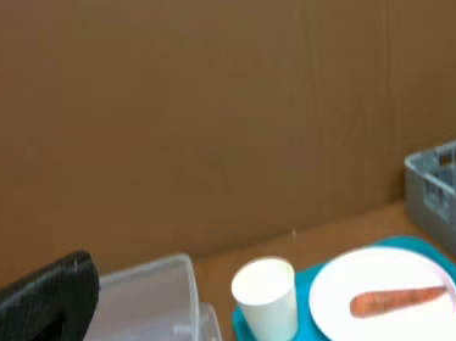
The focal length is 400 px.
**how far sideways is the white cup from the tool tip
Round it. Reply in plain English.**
It's 3cm to the left.

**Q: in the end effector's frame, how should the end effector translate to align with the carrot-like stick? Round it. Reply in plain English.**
11cm to the right and 33cm down, then it's aligned.

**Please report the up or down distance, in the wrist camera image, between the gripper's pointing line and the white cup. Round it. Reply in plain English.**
I'd say 31cm down.

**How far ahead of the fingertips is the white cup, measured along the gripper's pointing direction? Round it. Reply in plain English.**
About 29cm along the axis.

